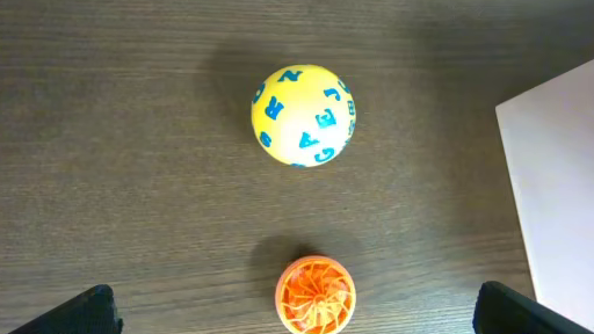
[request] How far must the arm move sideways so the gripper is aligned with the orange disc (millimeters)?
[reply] 10 millimetres right
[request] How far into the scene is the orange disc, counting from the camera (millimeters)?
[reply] approximately 237 millimetres
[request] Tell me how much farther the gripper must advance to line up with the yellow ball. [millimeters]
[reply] approximately 141 millimetres
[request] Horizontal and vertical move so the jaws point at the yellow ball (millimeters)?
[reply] 2 millimetres right, then 13 millimetres up
